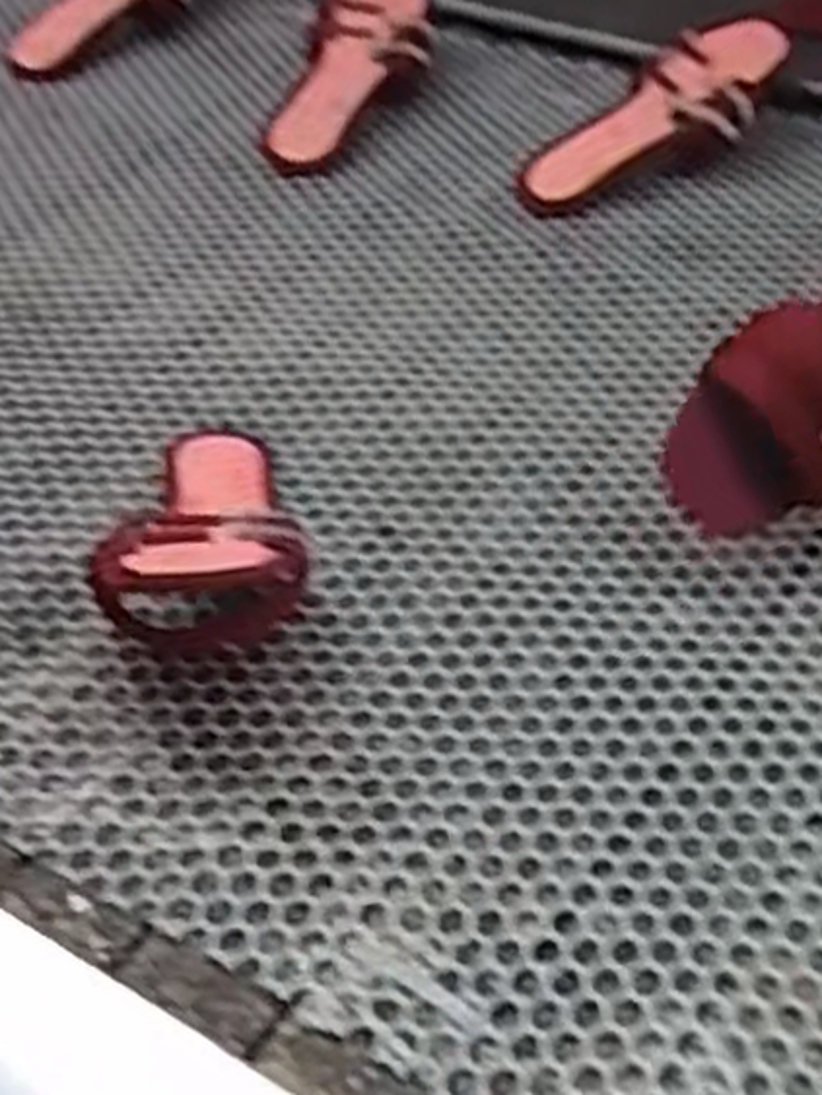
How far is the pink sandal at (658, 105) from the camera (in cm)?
98.0
